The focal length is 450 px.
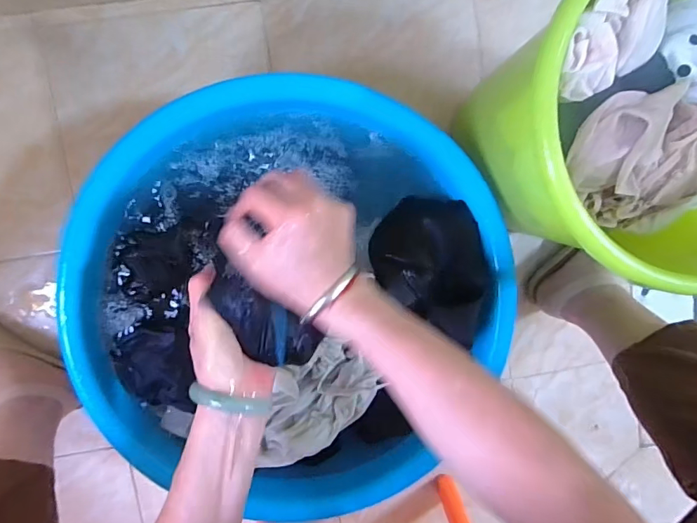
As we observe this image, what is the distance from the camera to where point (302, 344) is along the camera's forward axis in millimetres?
378

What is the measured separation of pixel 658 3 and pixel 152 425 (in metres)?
0.664

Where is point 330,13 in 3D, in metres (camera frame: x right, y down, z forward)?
(-0.027, -0.340, 0.622)

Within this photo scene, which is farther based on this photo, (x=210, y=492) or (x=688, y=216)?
(x=688, y=216)

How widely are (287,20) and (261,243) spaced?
16.57 inches

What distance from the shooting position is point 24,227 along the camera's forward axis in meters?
0.613

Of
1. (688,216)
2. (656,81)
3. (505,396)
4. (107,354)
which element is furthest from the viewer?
(688,216)

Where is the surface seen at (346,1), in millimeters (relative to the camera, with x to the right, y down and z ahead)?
(-4, -358, 624)

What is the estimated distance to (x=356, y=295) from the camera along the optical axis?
14.21 inches

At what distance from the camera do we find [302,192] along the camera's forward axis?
34.9 centimetres

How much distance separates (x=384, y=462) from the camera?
0.576 meters

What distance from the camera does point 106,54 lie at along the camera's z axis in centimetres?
58.5

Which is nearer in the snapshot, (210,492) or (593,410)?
(210,492)

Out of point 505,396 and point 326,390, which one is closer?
point 505,396

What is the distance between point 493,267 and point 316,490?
0.353 metres

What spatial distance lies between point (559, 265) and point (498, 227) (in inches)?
8.61

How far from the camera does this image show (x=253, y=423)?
355 millimetres

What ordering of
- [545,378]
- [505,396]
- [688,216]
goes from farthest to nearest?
1. [545,378]
2. [688,216]
3. [505,396]

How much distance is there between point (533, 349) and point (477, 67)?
0.436 meters

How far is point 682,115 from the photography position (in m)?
0.494

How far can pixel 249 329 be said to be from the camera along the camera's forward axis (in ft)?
1.163

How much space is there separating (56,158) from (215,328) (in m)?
0.440

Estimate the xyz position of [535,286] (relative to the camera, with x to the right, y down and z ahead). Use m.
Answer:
(0.280, 0.038, 0.706)
